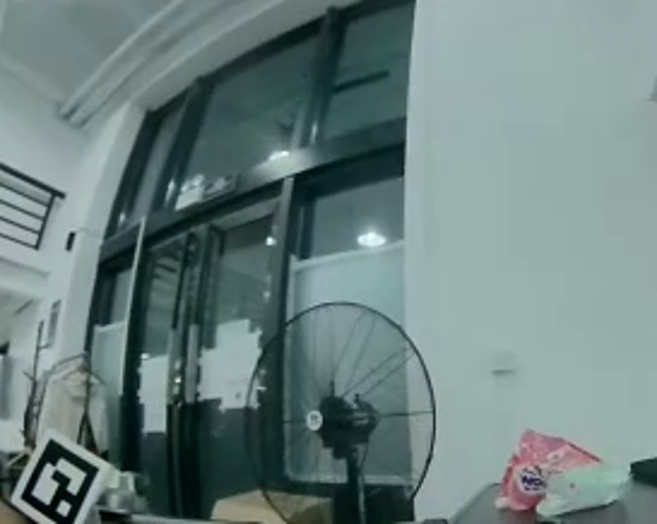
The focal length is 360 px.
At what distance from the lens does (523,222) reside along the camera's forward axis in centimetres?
128.9

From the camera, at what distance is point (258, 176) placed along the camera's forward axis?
2668 mm

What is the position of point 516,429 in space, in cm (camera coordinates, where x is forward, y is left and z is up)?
(103.6, -60.7, -57.2)

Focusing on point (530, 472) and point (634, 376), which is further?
point (634, 376)

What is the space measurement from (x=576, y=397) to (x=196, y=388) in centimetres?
229.1

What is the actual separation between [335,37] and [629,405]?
3.515m

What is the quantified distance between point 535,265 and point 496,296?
0.192 m

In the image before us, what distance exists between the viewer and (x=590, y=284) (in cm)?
105.6

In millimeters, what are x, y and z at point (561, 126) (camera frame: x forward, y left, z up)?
(1350, -937, 648)

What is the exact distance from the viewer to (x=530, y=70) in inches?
61.10

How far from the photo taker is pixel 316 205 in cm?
252.8

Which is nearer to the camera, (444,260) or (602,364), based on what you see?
(602,364)

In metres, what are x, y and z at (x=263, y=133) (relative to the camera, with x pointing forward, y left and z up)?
(3.102, 0.543, 1.010)

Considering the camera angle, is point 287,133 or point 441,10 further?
point 287,133

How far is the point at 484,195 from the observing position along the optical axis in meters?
1.425

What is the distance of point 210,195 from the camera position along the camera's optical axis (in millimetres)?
2884

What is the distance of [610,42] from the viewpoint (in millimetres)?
1385

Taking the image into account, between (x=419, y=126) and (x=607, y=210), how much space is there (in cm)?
98.4

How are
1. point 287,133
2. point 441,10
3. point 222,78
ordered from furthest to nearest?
1. point 222,78
2. point 287,133
3. point 441,10

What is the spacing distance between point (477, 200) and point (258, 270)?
58.97 inches

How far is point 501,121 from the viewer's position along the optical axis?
1.521m

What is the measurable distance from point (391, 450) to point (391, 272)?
913 mm

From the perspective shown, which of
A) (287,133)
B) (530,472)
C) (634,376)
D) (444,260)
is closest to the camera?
(530,472)
